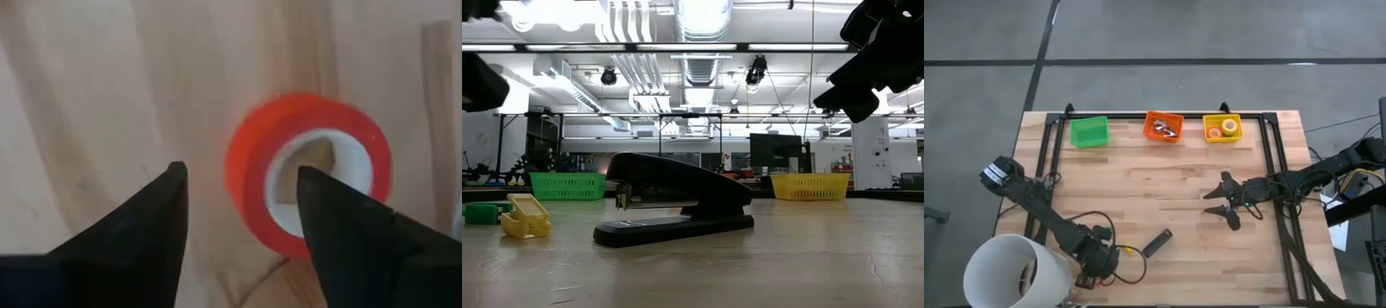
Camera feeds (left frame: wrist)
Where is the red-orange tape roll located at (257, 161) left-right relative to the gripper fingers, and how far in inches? right 0.2in
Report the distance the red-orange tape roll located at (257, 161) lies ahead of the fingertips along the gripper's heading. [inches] approx. 0.5in
